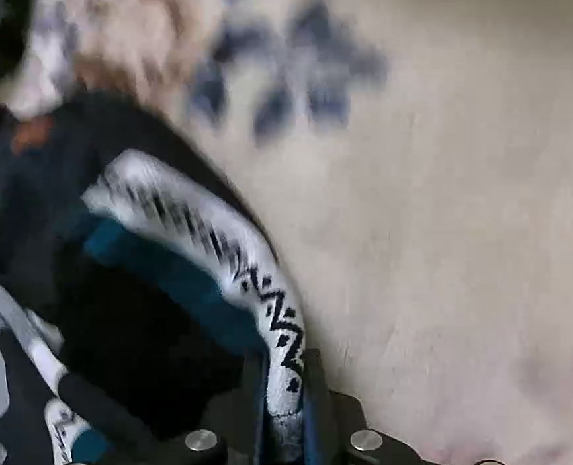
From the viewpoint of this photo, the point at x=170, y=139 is 14.0 centimeters away.
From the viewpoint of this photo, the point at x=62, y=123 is 16.4 centimeters away.
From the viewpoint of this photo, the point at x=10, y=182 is 17.5 centimeters away.
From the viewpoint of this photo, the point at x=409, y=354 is 9.6 centimeters away.
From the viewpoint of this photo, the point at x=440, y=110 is 9.8 centimeters away.
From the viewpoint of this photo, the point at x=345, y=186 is 10.7 centimeters away.
